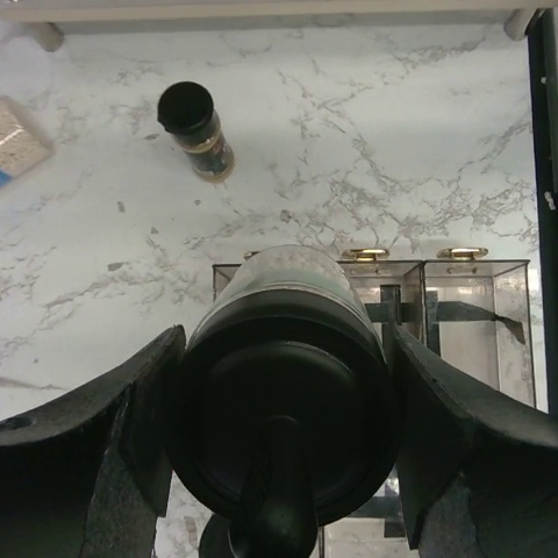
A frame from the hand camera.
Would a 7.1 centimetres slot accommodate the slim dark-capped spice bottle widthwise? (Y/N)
Y

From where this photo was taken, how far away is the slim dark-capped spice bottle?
From the lens, the slim dark-capped spice bottle is about 32.4 centimetres away.

